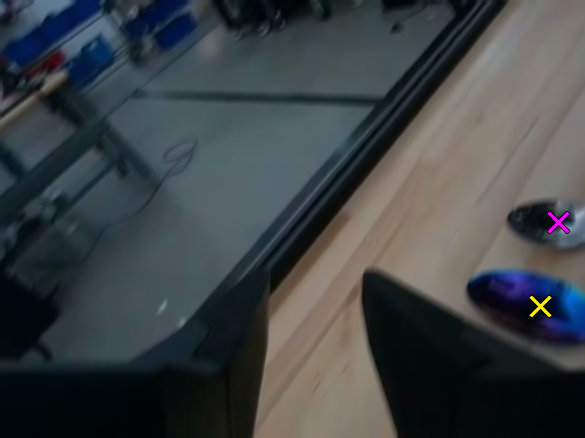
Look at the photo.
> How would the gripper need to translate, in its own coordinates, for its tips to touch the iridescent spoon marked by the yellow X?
Shift 4.8 inches to the right, 2.2 inches down and 3.2 inches forward.
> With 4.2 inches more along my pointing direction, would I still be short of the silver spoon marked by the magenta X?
yes
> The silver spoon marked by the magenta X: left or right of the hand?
For the silver spoon marked by the magenta X, it's right.
